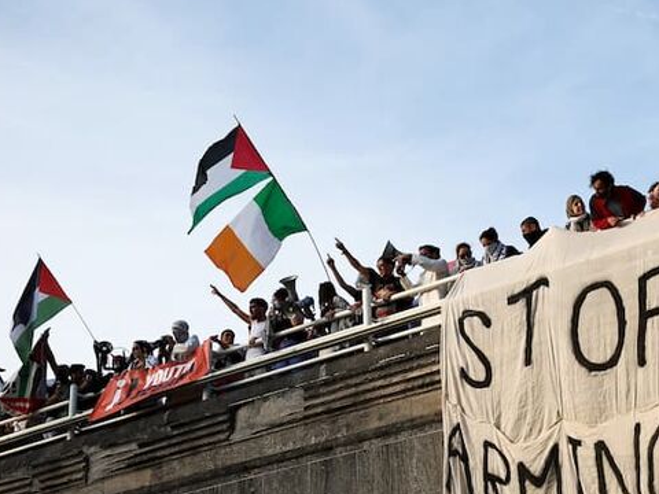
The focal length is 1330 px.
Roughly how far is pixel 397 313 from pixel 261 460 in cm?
235

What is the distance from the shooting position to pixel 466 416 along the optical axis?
42.6 feet

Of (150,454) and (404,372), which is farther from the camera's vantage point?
(150,454)

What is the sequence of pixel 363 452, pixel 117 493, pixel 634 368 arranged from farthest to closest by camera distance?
pixel 117 493 > pixel 363 452 > pixel 634 368

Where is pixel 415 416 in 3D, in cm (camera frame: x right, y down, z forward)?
(88, 174, 1364)

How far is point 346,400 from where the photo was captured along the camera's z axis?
14.4 metres

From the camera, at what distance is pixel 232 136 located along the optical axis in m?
17.4

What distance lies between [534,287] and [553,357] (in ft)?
2.46

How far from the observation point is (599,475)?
11752 millimetres

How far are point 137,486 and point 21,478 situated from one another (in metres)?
2.36

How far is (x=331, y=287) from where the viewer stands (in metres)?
16.1

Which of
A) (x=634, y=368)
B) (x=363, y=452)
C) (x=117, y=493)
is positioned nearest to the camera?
(x=634, y=368)

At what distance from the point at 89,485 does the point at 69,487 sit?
0.40 m

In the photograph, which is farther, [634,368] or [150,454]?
[150,454]

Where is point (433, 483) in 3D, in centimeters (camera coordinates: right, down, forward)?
(103, 236, 1320)

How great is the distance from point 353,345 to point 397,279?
36.1 inches

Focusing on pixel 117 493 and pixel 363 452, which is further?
pixel 117 493

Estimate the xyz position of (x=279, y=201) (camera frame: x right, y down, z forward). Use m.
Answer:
(-0.62, -0.57, 16.87)

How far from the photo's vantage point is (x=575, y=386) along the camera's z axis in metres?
12.2

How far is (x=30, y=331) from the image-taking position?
19987 millimetres

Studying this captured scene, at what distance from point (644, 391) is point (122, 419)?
778cm

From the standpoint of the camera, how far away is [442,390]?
13.3 metres

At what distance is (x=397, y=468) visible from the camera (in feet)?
44.6
